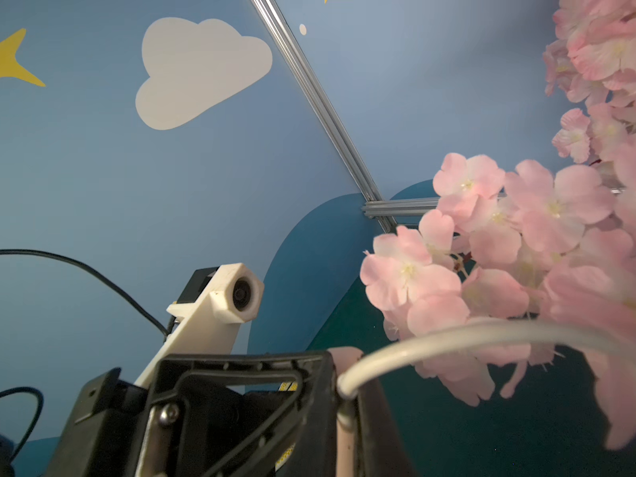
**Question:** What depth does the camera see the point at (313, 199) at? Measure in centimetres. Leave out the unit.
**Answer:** 70.1

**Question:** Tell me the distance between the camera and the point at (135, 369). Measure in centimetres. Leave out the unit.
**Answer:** 53.2

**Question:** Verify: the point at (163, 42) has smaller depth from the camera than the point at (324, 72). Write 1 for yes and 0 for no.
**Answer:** 1

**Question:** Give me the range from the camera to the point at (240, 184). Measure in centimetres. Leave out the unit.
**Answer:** 60.2

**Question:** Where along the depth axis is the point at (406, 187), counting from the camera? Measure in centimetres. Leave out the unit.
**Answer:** 68.4

